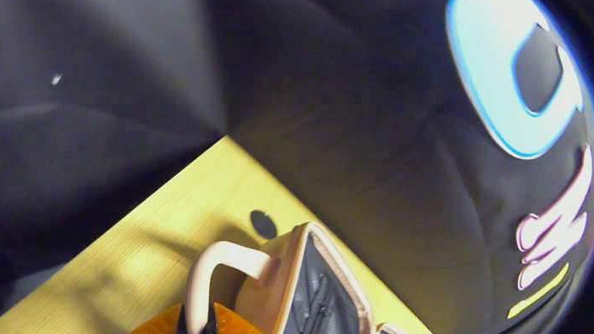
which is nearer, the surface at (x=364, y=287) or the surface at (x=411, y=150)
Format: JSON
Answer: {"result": "surface at (x=411, y=150)"}
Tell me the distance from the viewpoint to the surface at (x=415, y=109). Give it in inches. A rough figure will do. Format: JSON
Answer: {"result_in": 13}
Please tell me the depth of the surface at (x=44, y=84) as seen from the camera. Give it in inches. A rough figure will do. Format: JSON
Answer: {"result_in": 9}
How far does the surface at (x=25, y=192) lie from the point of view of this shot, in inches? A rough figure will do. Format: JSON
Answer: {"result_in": 12}
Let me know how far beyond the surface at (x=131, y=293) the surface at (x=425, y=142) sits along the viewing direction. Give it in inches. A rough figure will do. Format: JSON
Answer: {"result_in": 7}
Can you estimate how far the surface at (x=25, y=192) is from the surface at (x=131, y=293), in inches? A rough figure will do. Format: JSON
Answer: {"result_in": 14}
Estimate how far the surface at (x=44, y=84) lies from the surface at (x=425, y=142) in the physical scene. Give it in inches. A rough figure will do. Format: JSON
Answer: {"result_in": 21}
